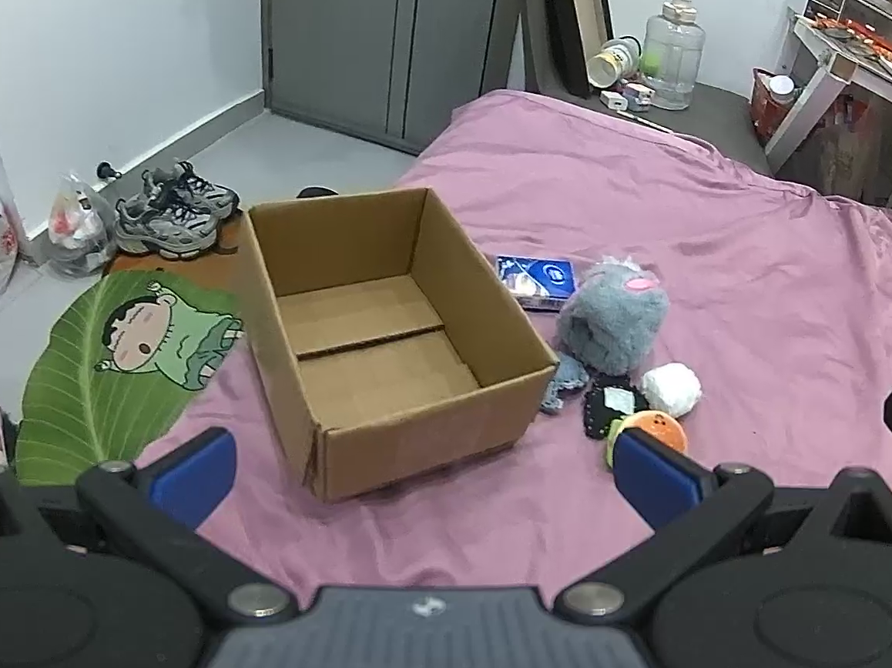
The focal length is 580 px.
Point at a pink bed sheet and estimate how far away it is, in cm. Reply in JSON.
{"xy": [807, 302], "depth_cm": 55.1}
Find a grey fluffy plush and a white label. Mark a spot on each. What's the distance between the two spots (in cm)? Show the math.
Grey fluffy plush: pixel (610, 322), depth: about 42.6 cm
White label: pixel (618, 399), depth: about 42.9 cm
Offset in the image plane: about 6.2 cm
Depth offset = 42.9 - 42.6 = 0.3 cm
Distance = sqrt(offset in the image plane^2 + depth offset^2) = sqrt(6.2^2 + 0.3^2) = 6.2 cm
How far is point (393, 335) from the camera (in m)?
0.465
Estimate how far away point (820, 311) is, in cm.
53.7
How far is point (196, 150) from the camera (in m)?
1.538
